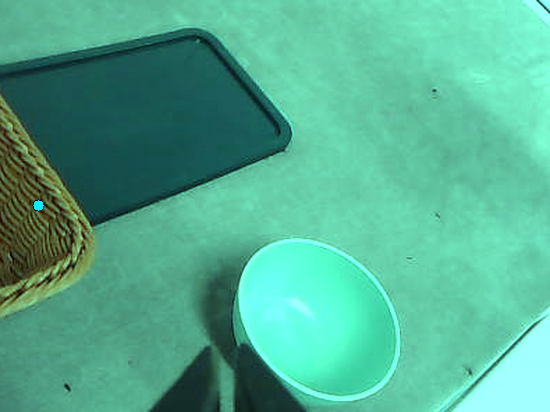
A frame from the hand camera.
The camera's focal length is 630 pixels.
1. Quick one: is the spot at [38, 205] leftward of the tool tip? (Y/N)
Y
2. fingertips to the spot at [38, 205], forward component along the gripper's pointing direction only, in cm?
27.3 cm
